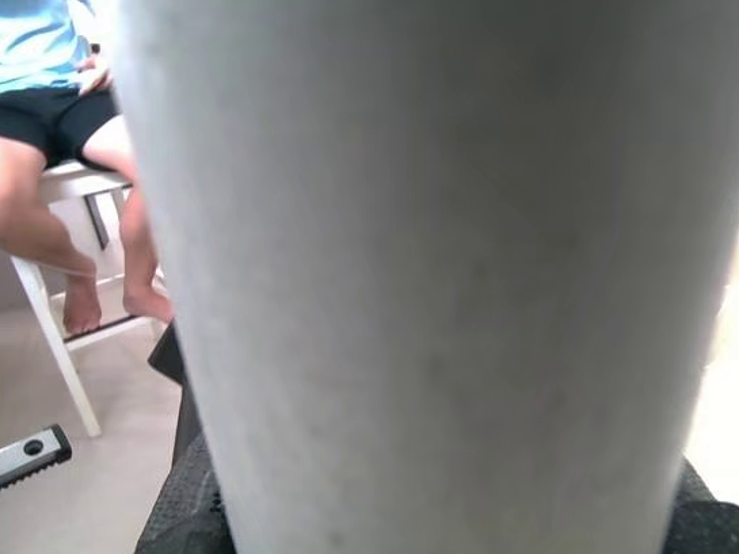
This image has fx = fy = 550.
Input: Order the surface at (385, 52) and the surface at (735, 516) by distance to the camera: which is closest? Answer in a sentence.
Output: Pretty sure it's the surface at (385, 52).
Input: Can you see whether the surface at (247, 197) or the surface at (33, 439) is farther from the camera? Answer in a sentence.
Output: The surface at (33, 439) is more distant.
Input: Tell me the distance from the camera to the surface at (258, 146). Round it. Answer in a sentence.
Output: That's 2 in.
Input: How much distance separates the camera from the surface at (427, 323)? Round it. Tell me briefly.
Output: About 2 in from the camera.
